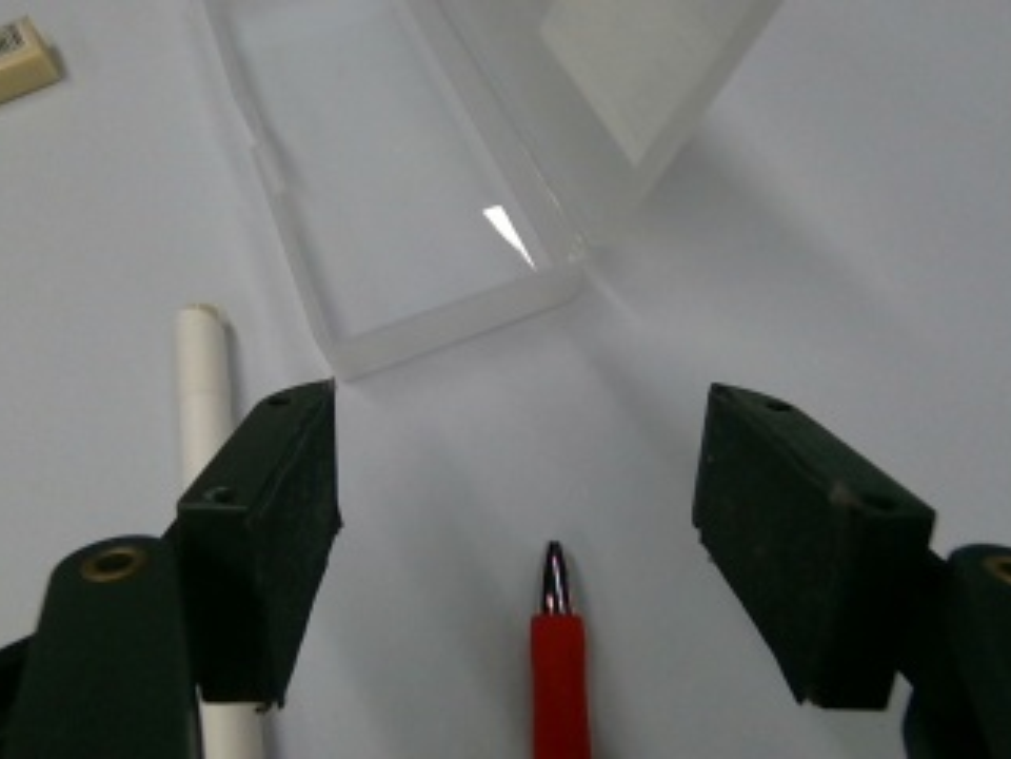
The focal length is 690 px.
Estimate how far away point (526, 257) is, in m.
0.197
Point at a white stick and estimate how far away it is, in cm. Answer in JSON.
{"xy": [232, 719], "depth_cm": 14.3}
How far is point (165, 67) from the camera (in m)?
0.245
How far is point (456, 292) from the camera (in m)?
0.193
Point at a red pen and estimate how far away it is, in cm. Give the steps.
Location: (560, 719)
Endpoints: (531, 651), (582, 649)
Size in pixels = √((582 - 531)² + (651 - 649)²) = 51 px
Physical size ≈ 1.0 cm
Distance = focal length · physical size / size in pixels = 690 · 1.0 / 51 = 13.5 cm
